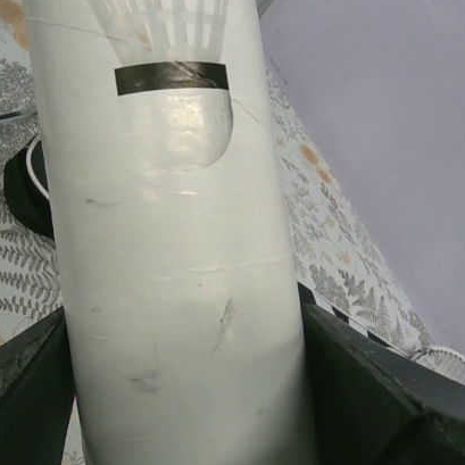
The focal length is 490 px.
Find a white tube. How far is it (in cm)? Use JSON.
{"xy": [180, 297], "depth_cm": 10.2}
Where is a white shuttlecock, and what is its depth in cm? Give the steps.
Position in the image: (159, 15)
Edges: (100, 22), (224, 22)
Span in pixels = 224 - 100 = 124 px
Actual span: about 2.8 cm
Distance = focal length * actual span / span in pixels = 490 * 2.8 / 124 = 11.1 cm
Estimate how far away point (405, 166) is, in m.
0.700
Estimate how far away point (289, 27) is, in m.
0.834
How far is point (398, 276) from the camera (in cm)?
71.1
